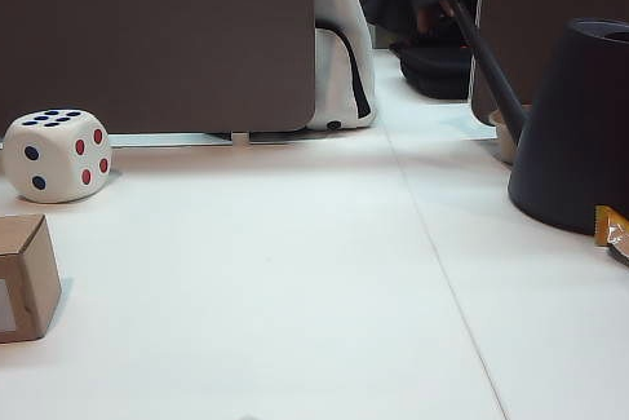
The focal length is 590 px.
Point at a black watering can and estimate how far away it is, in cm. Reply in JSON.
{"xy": [597, 135], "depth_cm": 50.4}
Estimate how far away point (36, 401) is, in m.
0.350
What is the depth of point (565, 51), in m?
0.522
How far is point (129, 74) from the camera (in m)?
0.742
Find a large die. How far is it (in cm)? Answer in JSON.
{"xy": [57, 150], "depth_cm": 59.5}
